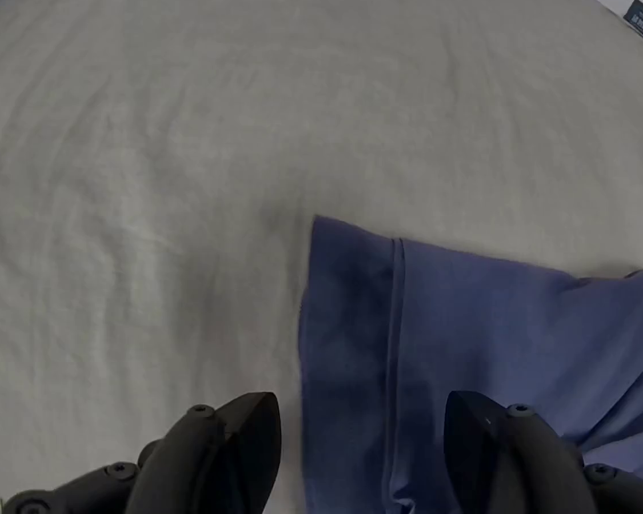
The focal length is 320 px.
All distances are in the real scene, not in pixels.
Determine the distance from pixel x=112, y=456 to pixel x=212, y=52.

about 243 millimetres

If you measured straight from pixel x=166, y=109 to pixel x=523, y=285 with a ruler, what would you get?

about 225 millimetres

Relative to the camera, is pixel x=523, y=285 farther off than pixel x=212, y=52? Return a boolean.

false

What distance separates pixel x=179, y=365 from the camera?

about 120 millimetres

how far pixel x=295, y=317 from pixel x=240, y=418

about 48 millimetres

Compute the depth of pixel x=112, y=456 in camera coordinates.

about 102 millimetres

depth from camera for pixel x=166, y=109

about 171 millimetres

